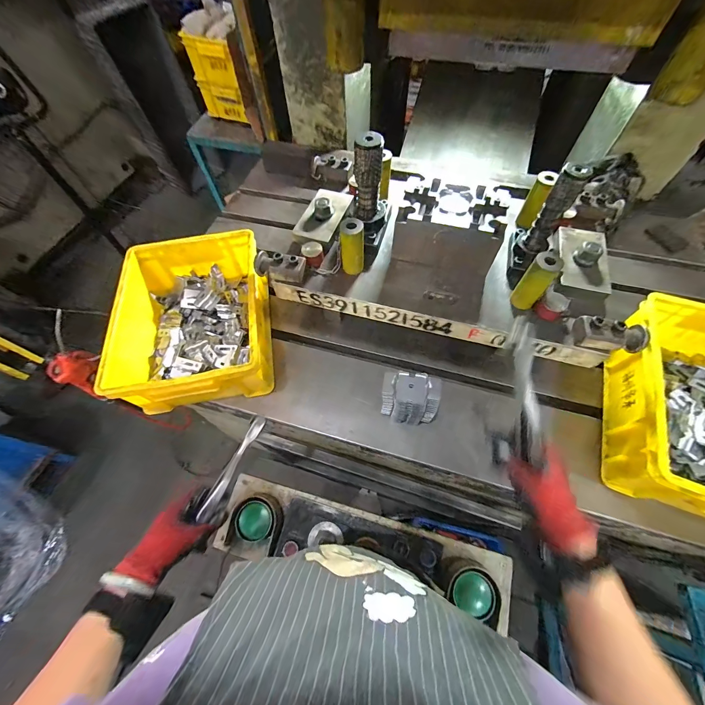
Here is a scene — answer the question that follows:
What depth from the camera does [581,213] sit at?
0.600 metres

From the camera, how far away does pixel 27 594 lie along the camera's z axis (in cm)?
133.9

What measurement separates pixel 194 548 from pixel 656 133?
125.5cm

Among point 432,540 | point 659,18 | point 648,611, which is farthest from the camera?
point 648,611

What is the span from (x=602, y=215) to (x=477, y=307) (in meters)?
0.342

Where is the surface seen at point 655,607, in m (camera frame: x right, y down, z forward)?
(0.692, 0.583, 0.701)

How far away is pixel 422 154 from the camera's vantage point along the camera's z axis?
1134 millimetres

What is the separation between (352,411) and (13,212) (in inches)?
100.90

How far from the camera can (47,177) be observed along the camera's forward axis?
1.767m

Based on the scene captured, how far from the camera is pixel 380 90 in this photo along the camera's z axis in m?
1.519

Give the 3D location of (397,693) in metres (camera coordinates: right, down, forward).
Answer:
(0.029, 0.216, 0.194)

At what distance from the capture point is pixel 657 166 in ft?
2.441

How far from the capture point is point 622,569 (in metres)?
0.775

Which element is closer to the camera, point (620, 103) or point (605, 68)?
point (605, 68)

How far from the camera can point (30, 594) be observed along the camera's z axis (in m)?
1.345

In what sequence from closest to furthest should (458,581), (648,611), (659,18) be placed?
(659,18)
(458,581)
(648,611)

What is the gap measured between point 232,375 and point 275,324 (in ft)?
0.654

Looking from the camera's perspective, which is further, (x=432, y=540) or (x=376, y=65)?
(x=376, y=65)

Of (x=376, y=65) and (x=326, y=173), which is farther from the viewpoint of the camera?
(x=376, y=65)

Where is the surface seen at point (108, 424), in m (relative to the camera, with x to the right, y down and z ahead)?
(-1.358, 0.403, 1.703)

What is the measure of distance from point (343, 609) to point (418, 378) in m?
0.323

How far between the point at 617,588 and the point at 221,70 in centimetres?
173.4

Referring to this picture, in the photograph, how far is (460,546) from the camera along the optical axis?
58.1 centimetres
